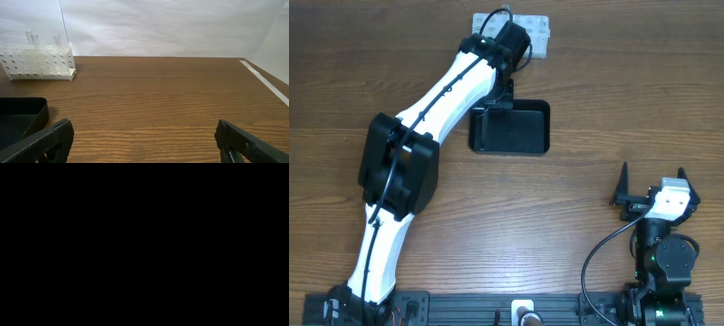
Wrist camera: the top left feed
**Lateral offset direction of the rack at (38, 64) relative to the TCP: left or right?**
Left

**Could you estimate how far the rack at (38, 64) is from the camera?**
Approx. 41.1 cm

